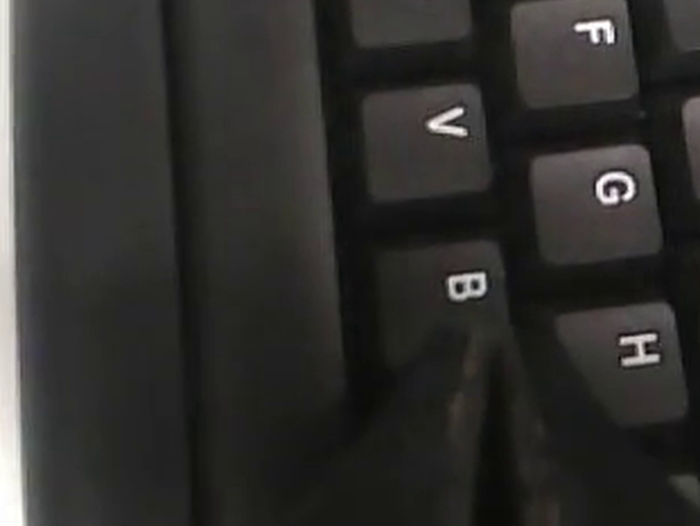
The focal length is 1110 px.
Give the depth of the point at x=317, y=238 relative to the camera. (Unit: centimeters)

13.0 cm.

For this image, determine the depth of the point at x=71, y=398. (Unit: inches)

5.3 in.

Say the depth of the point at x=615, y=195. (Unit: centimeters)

12.7 cm.

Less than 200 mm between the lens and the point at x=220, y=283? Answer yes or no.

Yes.

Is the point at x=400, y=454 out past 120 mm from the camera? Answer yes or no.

No.

